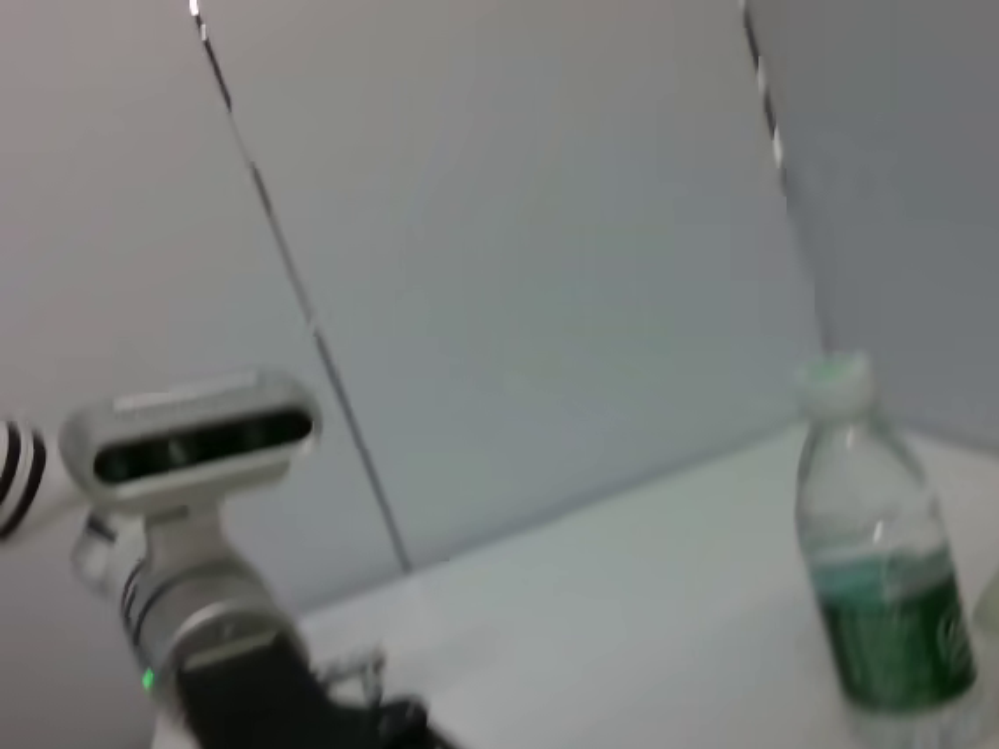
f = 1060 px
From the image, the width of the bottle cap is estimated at 30 mm.
